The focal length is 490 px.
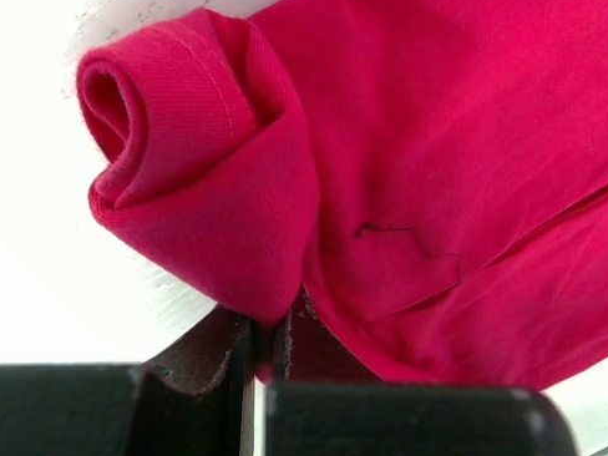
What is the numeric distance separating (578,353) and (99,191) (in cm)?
21.8

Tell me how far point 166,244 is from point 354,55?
0.062 meters

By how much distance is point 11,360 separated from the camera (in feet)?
0.485

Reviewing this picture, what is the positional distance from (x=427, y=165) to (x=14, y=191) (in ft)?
0.352

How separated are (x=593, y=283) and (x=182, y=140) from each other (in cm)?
17.9

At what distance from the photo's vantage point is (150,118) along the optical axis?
3.48 inches

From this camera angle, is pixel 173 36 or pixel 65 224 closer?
pixel 173 36

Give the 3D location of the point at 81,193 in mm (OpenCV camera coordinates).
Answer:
(-55, -9, 120)

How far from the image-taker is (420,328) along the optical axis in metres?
0.183

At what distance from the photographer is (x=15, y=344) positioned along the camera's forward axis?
144mm

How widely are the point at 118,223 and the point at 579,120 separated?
5.18 inches

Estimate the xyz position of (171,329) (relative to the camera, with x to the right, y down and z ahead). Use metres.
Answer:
(-0.043, 0.033, 0.158)

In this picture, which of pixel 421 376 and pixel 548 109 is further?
pixel 421 376

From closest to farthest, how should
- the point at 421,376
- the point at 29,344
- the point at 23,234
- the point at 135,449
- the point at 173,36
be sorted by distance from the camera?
1. the point at 135,449
2. the point at 173,36
3. the point at 23,234
4. the point at 29,344
5. the point at 421,376

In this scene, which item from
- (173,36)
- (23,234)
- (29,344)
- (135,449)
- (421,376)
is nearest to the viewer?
(135,449)

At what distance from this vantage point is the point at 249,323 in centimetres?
10.1

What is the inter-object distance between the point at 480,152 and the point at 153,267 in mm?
100

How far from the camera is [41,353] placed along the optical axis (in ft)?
0.490

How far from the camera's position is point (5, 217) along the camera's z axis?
0.118 metres

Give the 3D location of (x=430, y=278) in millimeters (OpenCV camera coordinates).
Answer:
(42, 17, 164)

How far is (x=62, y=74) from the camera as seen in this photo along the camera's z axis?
0.101m

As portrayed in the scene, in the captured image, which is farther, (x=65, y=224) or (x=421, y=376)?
(x=421, y=376)

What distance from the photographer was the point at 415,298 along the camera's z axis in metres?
0.168
